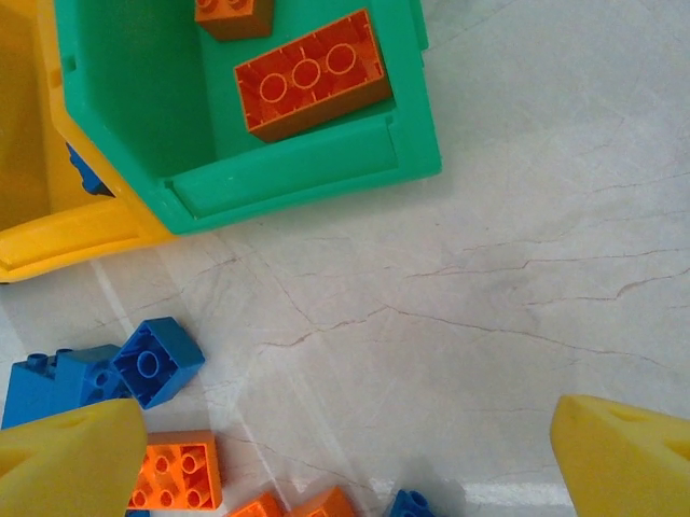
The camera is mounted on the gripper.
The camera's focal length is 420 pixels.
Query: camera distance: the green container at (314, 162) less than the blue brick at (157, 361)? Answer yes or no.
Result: yes
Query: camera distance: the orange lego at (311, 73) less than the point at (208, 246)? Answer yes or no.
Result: yes
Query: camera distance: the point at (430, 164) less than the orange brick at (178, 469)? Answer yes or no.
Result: yes
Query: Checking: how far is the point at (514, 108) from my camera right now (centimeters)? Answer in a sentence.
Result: The point at (514, 108) is at a depth of 17.5 cm.
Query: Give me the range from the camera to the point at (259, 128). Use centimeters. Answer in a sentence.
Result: The distance between the lens and the point at (259, 128) is 18.5 cm.
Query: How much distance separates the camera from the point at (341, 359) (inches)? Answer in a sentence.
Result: The point at (341, 359) is at a depth of 7.8 in.
